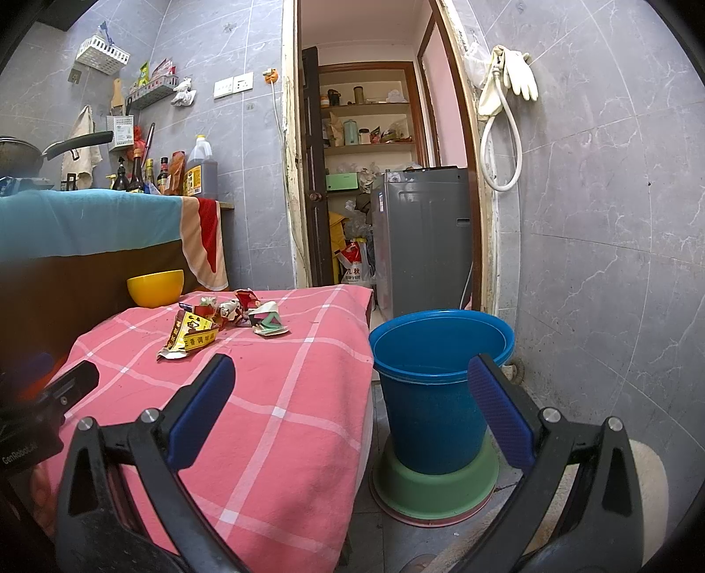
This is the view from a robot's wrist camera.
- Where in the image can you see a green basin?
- 434,489
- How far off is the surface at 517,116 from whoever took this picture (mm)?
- The camera is 700 mm from the surface at 517,116.
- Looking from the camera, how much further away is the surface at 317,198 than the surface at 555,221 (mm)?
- Around 1039 mm, I think.
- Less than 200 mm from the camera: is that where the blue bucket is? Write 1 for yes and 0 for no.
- 0
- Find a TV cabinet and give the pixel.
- I can't tell, because I don't see any TV cabinet.
